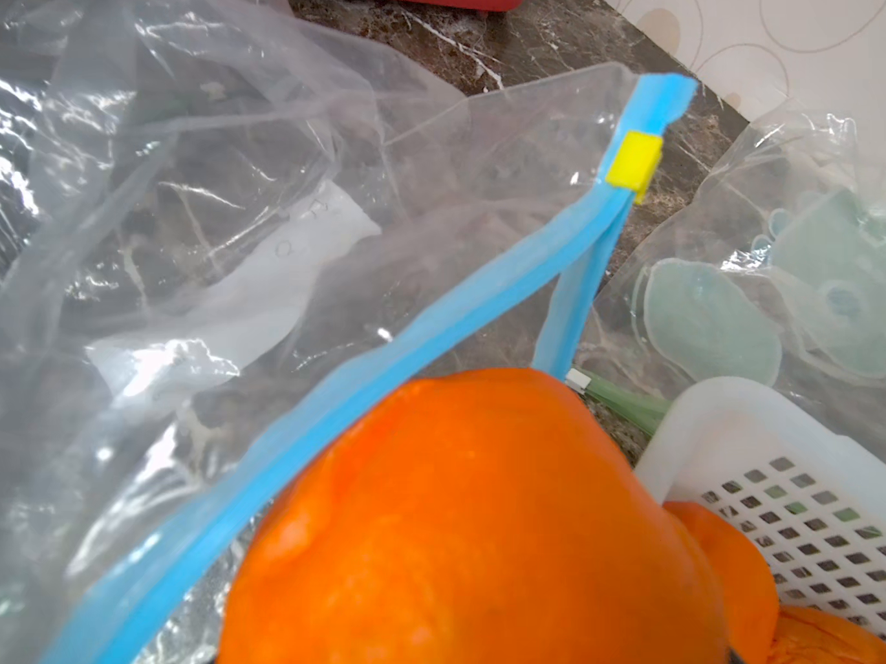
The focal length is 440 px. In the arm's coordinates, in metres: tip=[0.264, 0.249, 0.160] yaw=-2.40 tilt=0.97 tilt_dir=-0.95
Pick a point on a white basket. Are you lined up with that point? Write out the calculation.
White basket: at (728, 417)
Spot straight below the gripper: (426, 588)
Offset right in the image ≈ 0.123 m
Offset up in the image ≈ 0.063 m
Image right, in the arm's axes = (cos(yaw), sin(yaw)) = (cos(-2.40), sin(-2.40)) = (-0.737, -0.675)
Image up, in the arm's axes = (-sin(yaw), cos(yaw)) = (0.675, -0.737)
Move = offset right × image right + offset up × image up = 0.123 × (-0.737, -0.675) + 0.063 × (0.675, -0.737) = (-0.048, -0.129) m
Goal = tip + move = (0.264, 0.249) + (-0.048, -0.129) = (0.216, 0.120) m
Length of the move = √((-0.048)² + (-0.129)²) = 0.138 m
Lined up (within 0.02 m)? 0.138 ≥ 0.02, so no
